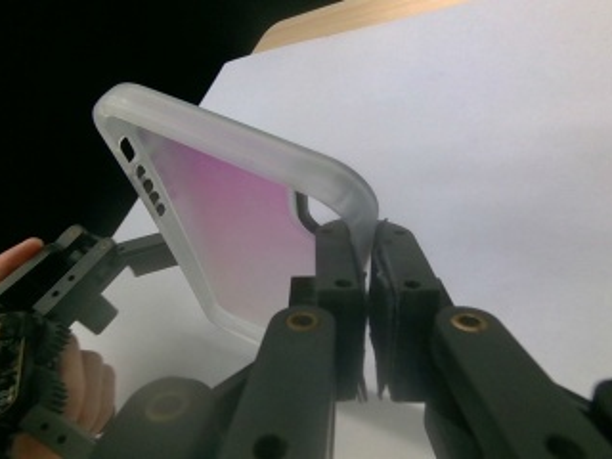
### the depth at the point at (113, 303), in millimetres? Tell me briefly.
Roughly 424 millimetres from the viewpoint.

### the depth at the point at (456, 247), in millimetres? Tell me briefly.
Close to 229 millimetres.

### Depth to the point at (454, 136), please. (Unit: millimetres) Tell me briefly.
About 270 millimetres from the camera.

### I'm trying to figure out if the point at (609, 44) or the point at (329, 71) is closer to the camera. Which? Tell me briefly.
I'd say the point at (609, 44).

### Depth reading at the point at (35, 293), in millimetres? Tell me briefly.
Estimated at 216 millimetres.

